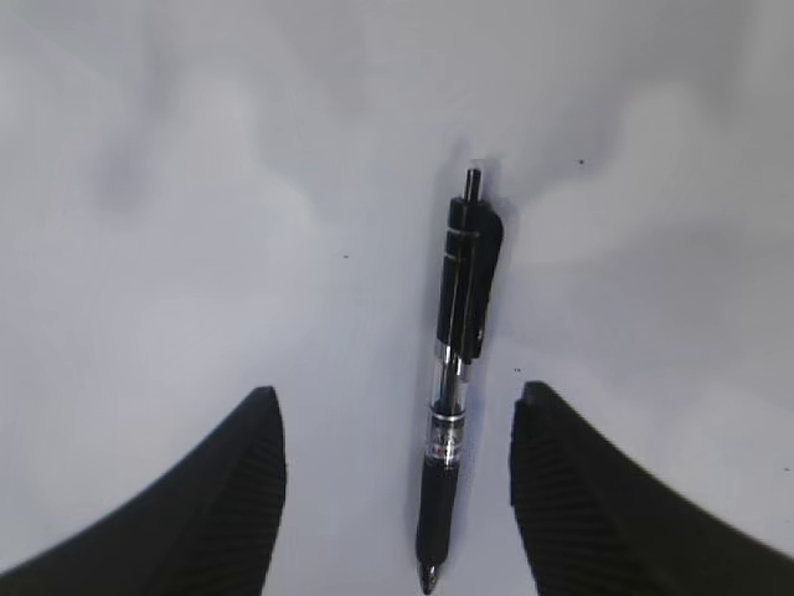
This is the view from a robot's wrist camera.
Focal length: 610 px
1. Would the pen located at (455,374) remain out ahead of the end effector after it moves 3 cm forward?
Yep.
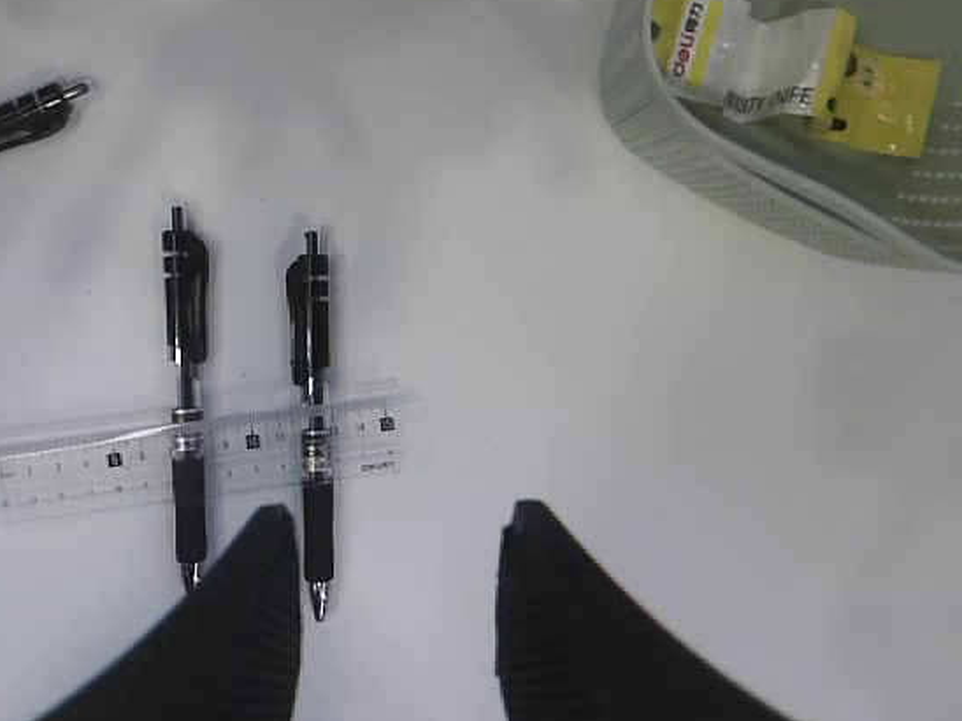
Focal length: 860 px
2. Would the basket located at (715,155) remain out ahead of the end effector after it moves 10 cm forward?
Yep.
